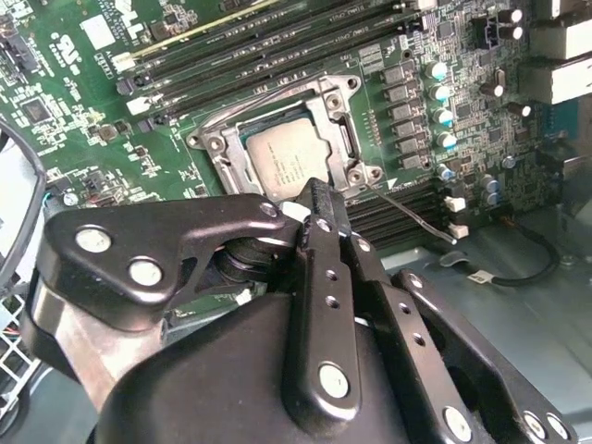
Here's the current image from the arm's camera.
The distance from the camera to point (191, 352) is 6.3 cm.
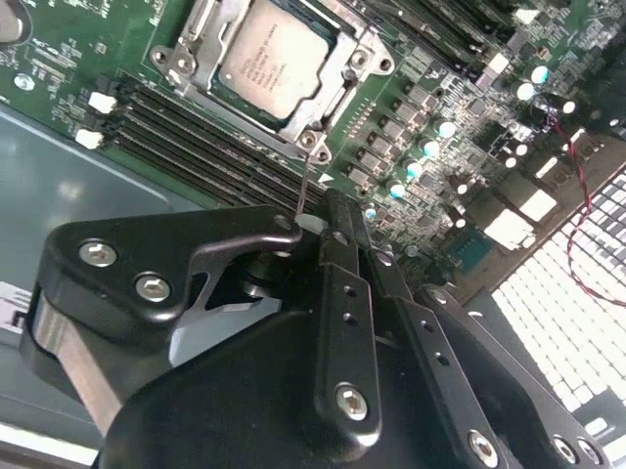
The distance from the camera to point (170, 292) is 7.0 cm.
